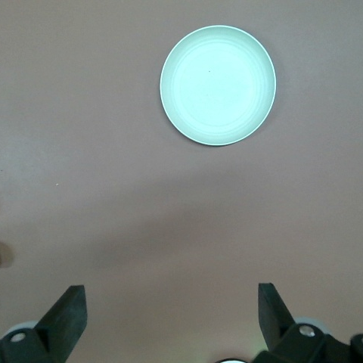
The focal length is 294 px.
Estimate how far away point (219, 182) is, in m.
0.62
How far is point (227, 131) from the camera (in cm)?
59.4
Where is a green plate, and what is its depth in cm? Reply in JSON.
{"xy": [218, 85], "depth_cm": 58.1}
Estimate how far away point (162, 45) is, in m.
0.58
